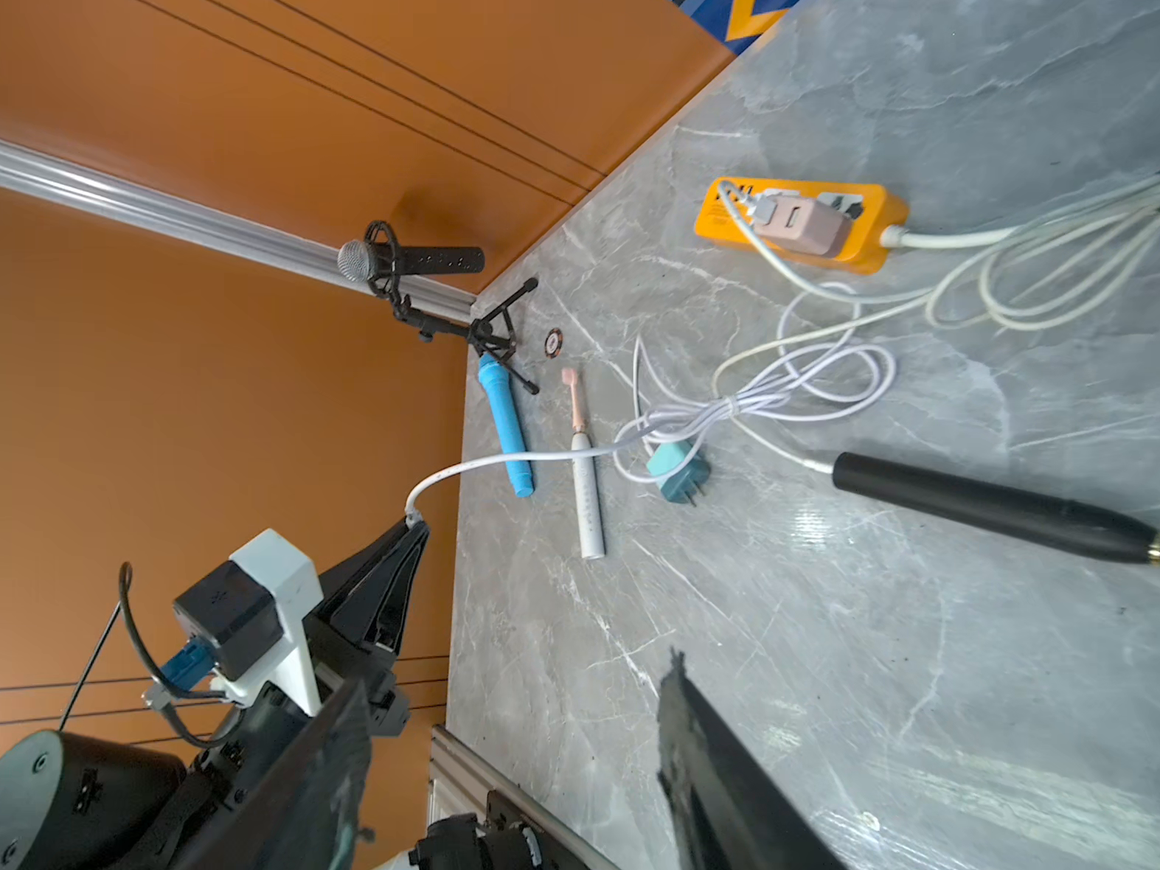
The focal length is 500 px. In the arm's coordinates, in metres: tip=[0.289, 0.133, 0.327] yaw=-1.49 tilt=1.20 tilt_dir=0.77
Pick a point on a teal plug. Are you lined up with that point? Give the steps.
Teal plug: at (677, 467)
Going straight down, the gripper lands at: (1055, 649)
Error right in the picture ~ -0.205 m
Error up in the picture ~ 0.129 m
Picture right, in the arm's axes = (cos(yaw), sin(yaw)) = (cos(-1.49), sin(-1.49)) = (0.081, -0.997)
Picture up, in the arm's axes = (-sin(yaw), cos(yaw)) = (0.997, 0.081)
Move = error right * picture right + error up * picture up = -0.205 * (0.081, -0.997) + 0.129 * (0.997, 0.081) = (0.112, 0.215) m
New position = tip + move = (0.289, 0.133) + (0.112, 0.215) = (0.401, 0.348) m
Distance to move = sqrt(0.112**2 + 0.215**2) = 0.242 m
Lined up (within 0.02 m)? 0.242 >= 0.02, so no
